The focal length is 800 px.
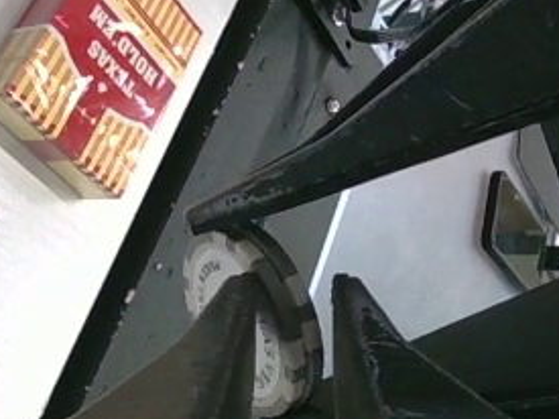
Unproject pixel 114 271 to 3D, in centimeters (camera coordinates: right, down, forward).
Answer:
(-7.0, 2.6, 34.4)

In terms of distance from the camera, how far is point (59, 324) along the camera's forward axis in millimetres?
317

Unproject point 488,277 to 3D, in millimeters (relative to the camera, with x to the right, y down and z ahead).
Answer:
(190, 61, 715)

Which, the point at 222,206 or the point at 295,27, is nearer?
the point at 222,206

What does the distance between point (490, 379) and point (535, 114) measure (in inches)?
1.81

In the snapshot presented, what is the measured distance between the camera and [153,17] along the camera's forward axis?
1.083 feet

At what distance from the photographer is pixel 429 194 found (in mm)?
606

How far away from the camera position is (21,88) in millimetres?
277

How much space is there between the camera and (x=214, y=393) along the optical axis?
0.089 meters

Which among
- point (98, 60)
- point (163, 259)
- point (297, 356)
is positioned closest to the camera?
point (297, 356)

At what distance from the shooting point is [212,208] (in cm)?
15.1

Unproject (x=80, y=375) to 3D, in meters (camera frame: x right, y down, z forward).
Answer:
(-0.080, 0.067, 0.325)

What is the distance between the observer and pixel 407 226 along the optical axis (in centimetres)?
57.1

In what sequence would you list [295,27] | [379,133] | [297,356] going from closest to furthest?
[379,133]
[297,356]
[295,27]

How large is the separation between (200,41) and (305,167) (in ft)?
0.868

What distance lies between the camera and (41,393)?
309 mm

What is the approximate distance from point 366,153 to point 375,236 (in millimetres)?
405

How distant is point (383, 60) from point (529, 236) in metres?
0.331

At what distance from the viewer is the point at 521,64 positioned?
10.9cm

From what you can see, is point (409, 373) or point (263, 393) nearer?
point (409, 373)

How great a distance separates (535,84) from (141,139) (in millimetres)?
235

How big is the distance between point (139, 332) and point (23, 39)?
5.28 inches
